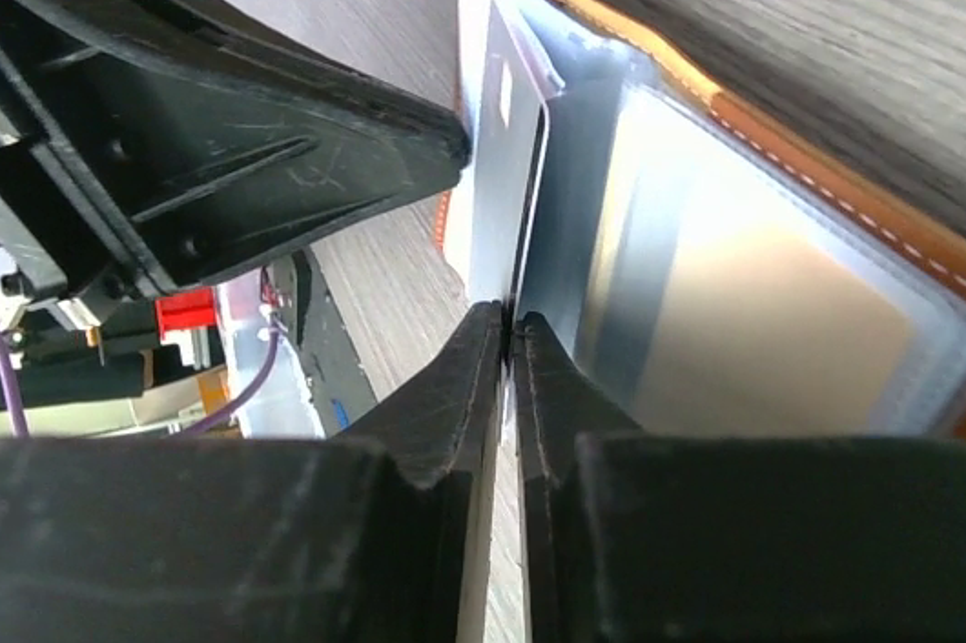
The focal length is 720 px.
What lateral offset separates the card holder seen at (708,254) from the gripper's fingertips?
right by 1.2 inches
